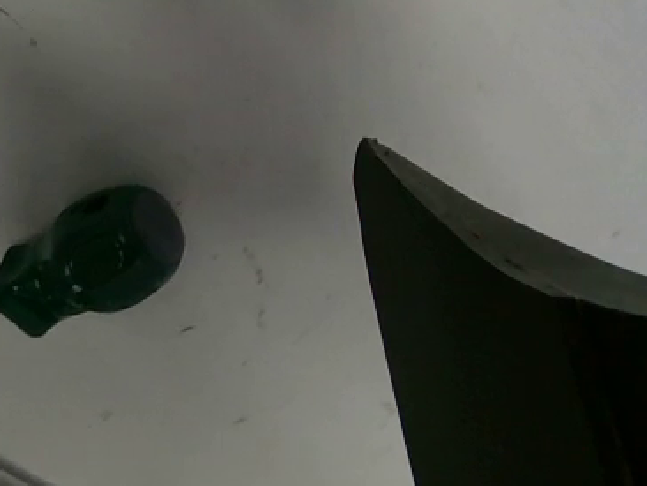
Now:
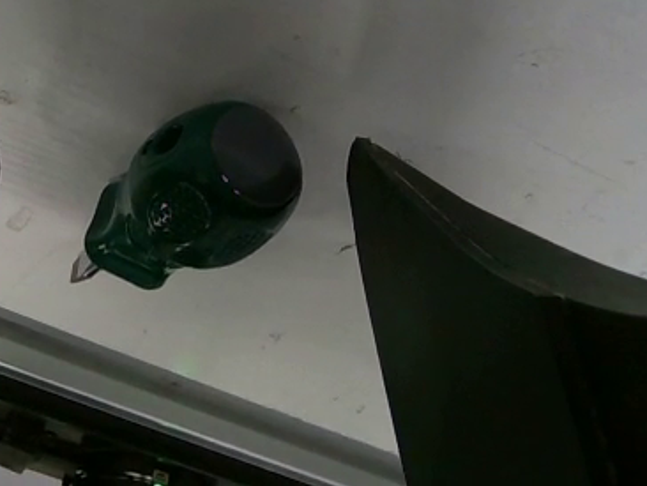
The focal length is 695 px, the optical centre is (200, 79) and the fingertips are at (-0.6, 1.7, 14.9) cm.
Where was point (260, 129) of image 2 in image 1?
[163, 208]
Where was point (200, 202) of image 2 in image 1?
[116, 251]
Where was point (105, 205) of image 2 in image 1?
[16, 257]
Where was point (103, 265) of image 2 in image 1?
[1, 309]
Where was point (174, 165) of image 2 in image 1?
[99, 222]
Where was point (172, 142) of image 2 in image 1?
[99, 206]
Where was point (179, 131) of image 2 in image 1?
[105, 199]
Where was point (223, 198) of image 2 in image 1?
[136, 249]
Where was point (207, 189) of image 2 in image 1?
[124, 242]
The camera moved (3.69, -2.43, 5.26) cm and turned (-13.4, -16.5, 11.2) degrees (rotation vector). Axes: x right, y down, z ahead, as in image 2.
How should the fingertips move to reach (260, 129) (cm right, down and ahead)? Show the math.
In image 1: (163, 208)
Lens distortion: small
With the camera's turn undone = (163, 208) rotated by (13.4, 16.5, -11.2) degrees = (375, 30)
Disparity in x = 375 - 260 = 115 px
Pixels from centre = 375 - 200 = 175 px
Depth = (focal length * move right - pixels from centre * move ahead) / disparity = (695 * 3.69 - 175 * 5.26) / 115 = (2564.55 - 920.5) / 115 = 1644.05 / 115 = 14.3 cm
Right of the camera = (x - centre x) * depth / focal length = (260 - 200) * 14.3 / 695 = 1.2 cm
Down from the camera = (y - centre y) * depth / focal length = (129 - 79) * 14.3 / 695 = 1.0 cm
From the fingertips = (right, down, depth) - fingertips = (1.2, 1.0, 14.3) - (-0.6, 1.7, 14.9) = (1.8, -0.7, -0.6) cm
If I closed now, would that point be between the fingertips? yes
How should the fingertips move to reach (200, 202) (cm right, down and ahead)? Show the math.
In image 1: (116, 251)
Lens distortion: small
With the camera's turn undone = (116, 251) rotated by (13.4, 16.5, -11.2) degrees = (336, 79)
Disparity in x = 336 - 200 = 136 px
Pixels from centre = 336 - 200 = 136 px
Depth = (focal length * move right - pixels from centre * move ahead) / disparity = (695 * 3.69 - 136 * 5.26) / 136 = (2564.55 - 715.36) / 136 = 1849.19 / 136 = 13.6 cm
Right of the camera = (x - centre x) * depth / focal length = (200 - 200) * 13.6 / 695 = 0.0 cm
Down from the camera = (y - centre y) * depth / focal length = (202 - 79) * 13.6 / 695 = 2.4 cm
From the fingertips = (right, down, depth) - fingertips = (0.0, 2.4, 13.6) - (-0.6, 1.7, 14.9) = (0.6, 0.7, -1.3) cm
If I closed now, would that point be between the fingertips? yes
